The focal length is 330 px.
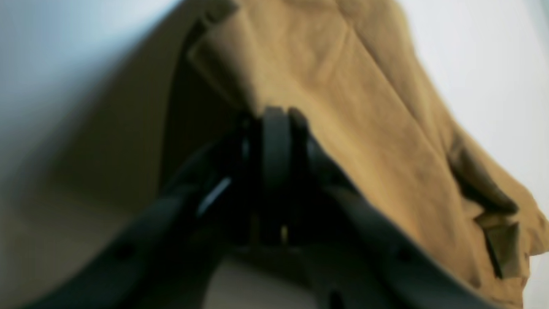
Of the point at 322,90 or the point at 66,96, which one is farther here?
the point at 322,90

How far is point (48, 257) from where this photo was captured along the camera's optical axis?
0.154 metres

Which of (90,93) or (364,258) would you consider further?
(90,93)

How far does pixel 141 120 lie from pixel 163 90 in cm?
2.0

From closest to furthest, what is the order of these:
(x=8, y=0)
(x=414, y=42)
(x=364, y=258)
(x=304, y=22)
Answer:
(x=364, y=258)
(x=8, y=0)
(x=304, y=22)
(x=414, y=42)

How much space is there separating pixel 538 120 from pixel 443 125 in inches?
12.54

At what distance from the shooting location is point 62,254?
157 mm

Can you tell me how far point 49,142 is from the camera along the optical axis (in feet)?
0.502

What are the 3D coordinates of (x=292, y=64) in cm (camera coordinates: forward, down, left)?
(21.7, -5.8, -1.2)

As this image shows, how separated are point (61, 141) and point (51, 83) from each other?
0.028 metres

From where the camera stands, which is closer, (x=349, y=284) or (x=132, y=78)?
(x=349, y=284)

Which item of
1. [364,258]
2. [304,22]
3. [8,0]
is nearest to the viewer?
[364,258]

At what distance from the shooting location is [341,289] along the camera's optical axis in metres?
0.077

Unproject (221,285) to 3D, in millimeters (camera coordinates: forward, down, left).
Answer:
(207, 81, 33)

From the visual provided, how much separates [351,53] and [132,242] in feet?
0.720

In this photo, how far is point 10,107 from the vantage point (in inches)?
5.69

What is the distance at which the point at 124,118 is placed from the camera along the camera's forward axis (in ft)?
0.559

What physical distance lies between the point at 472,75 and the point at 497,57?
76 mm

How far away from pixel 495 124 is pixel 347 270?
44.2 cm

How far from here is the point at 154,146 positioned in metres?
0.174

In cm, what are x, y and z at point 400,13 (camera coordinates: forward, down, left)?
(27.4, -11.6, -10.3)

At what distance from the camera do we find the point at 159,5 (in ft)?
0.585

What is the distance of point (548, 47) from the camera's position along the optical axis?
544mm
